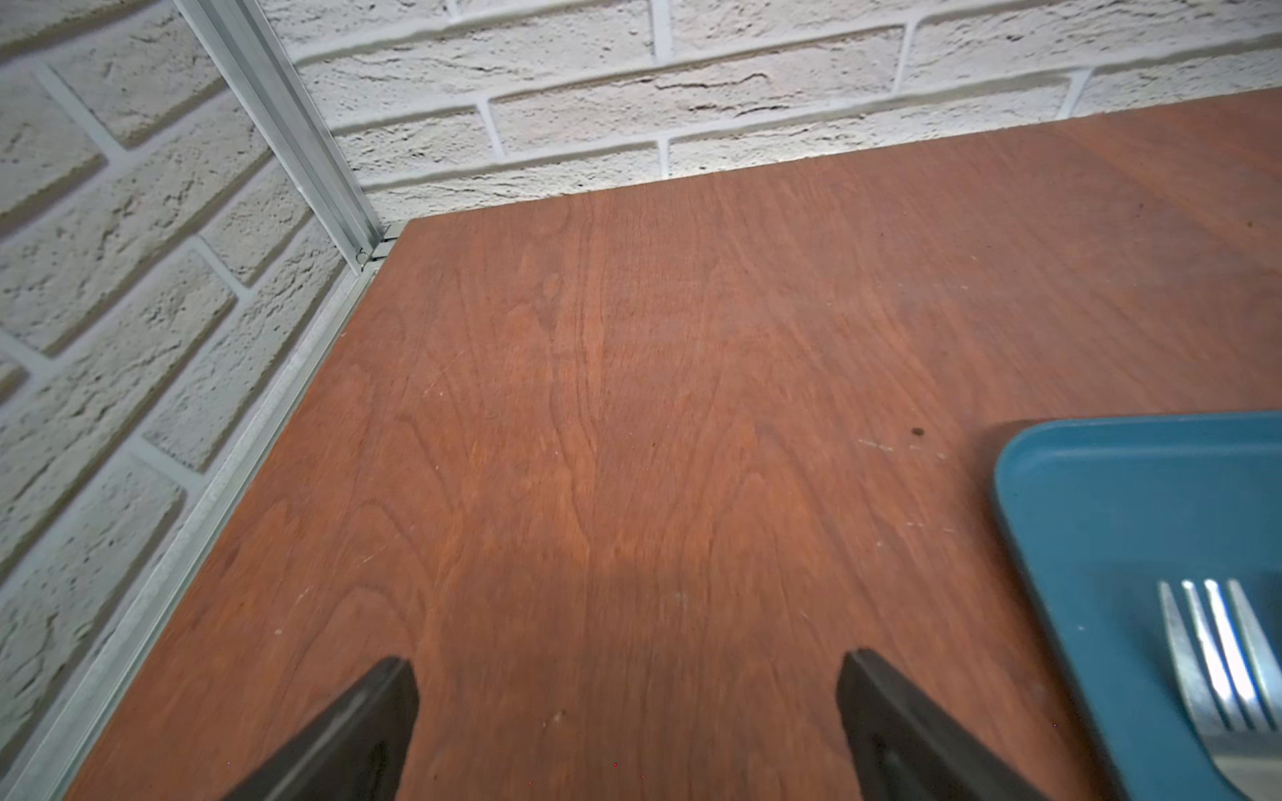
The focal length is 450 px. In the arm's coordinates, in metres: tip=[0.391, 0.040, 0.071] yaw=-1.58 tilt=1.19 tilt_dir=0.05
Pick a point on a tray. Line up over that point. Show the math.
Tray: at (1132, 502)
Where the gripper would land: (662, 710)
Gap right in the image ≈ 0.168 m
Gap up in the image ≈ 0.054 m
Image right, in the arm's axes = (cos(yaw), sin(yaw)) = (cos(-1.58), sin(-1.58)) = (-0.009, -1.000)
Image up, in the arm's axes = (-sin(yaw), cos(yaw)) = (1.000, -0.009)
Move = gap right × image right + gap up × image up = 0.168 × (-0.009, -1.000) + 0.054 × (1.000, -0.009) = (0.052, -0.168) m
Target = tip + move = (0.391, 0.040) + (0.052, -0.168) = (0.443, -0.128) m
Distance to move = √(0.052² + (-0.168)²) = 0.176 m
Lined up before moving (within 0.02 m)? 0.176 ≥ 0.02, so no
